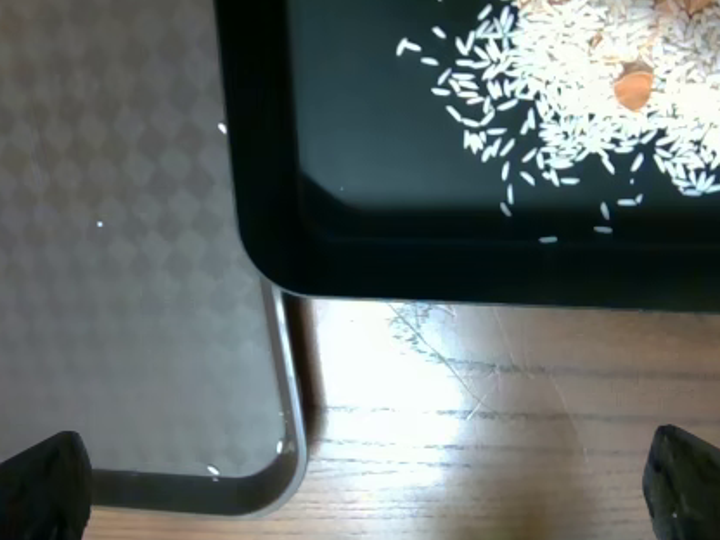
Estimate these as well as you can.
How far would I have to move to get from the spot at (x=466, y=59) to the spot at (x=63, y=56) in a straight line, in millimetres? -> roughly 162mm
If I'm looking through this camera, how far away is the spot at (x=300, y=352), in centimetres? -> Estimated at 25.2cm.
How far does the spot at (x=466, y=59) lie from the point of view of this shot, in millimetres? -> 197mm or so.
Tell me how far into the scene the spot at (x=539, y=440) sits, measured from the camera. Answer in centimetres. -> Somewhere near 24.2cm.
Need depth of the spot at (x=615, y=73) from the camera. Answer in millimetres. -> Its depth is about 187mm.
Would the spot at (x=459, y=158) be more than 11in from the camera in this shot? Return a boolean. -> false
